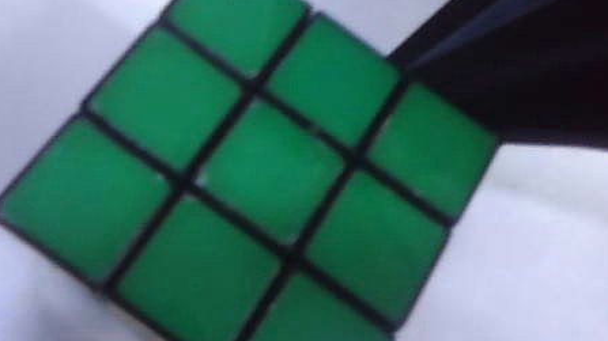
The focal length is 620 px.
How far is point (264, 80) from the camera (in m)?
0.089
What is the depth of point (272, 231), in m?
0.082
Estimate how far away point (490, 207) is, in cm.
16.1
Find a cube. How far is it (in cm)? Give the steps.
Location: (256, 186)
Endpoints: (102, 81), (412, 305)
Size in the image = √((412 − 102)² + (305 − 81)²) = 382 px
Physical size ≈ 5.2 cm
Distance = focal length × physical size ÷ size in the image = 620 × 5.2 ÷ 382 = 8.4 cm
